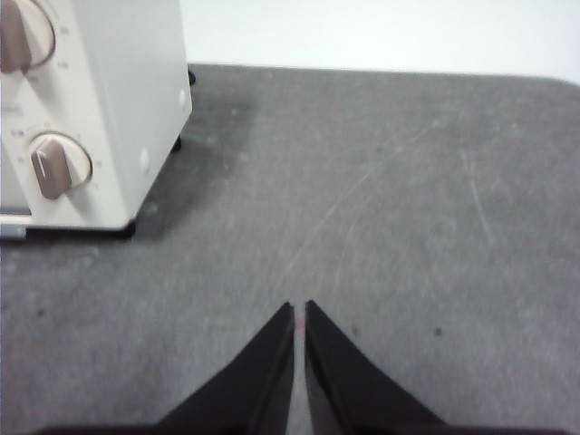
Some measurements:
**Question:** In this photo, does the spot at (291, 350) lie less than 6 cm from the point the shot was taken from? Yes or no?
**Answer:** no

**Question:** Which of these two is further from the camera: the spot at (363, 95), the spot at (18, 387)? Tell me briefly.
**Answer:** The spot at (363, 95) is deeper.

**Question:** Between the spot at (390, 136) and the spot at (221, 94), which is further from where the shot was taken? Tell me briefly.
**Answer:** The spot at (221, 94) is farther.

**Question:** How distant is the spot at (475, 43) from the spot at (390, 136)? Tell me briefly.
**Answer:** Close to 30.2 cm.

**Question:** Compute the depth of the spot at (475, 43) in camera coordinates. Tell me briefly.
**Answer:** Its depth is about 65.3 cm.

